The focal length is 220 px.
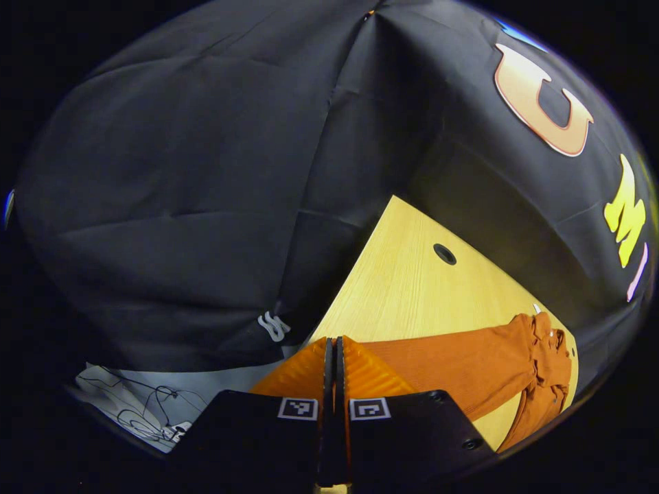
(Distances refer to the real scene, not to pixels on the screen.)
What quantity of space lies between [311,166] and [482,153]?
0.350 metres

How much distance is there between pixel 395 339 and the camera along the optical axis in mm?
171

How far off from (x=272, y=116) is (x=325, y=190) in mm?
223

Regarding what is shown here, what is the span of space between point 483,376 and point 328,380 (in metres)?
0.197

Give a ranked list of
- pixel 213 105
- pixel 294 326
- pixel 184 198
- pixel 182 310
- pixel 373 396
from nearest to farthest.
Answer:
pixel 373 396
pixel 213 105
pixel 184 198
pixel 182 310
pixel 294 326

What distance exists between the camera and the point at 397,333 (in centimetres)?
17.8

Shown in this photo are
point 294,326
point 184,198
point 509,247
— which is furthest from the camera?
point 294,326

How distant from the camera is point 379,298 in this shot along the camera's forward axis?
0.675ft

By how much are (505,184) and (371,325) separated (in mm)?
411

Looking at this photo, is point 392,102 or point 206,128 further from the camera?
point 392,102

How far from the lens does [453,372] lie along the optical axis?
152mm

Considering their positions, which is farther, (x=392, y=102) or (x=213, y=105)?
(x=392, y=102)

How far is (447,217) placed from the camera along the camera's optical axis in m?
0.447

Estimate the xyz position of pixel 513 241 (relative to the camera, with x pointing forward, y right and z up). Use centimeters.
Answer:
(37.7, 42.6, 1.9)

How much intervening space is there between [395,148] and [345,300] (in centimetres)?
37.8

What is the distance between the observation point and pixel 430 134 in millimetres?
344

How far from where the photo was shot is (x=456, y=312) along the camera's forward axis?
23.5 centimetres

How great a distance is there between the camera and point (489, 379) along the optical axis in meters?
0.148

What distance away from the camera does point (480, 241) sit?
43.1 centimetres

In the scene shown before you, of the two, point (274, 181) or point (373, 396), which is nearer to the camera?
point (373, 396)

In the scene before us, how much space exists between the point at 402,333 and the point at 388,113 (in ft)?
1.413

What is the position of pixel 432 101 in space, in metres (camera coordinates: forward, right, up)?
(0.292, 0.187, 0.313)

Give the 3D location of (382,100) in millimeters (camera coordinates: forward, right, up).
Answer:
(332, 100, 329)
